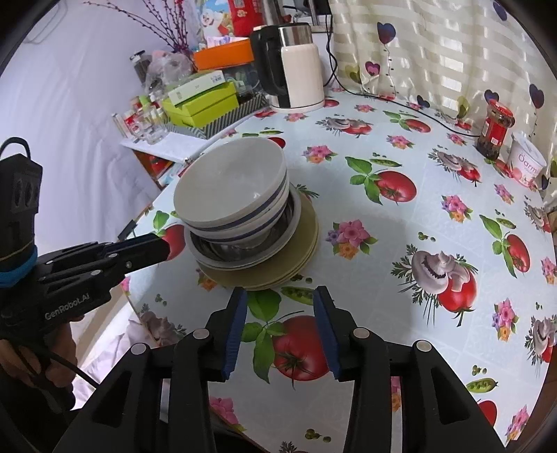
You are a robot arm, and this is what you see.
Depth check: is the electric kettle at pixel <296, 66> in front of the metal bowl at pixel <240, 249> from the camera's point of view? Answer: No.
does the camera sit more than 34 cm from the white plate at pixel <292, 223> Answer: No.
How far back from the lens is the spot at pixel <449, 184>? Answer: Estimated at 26 cm.
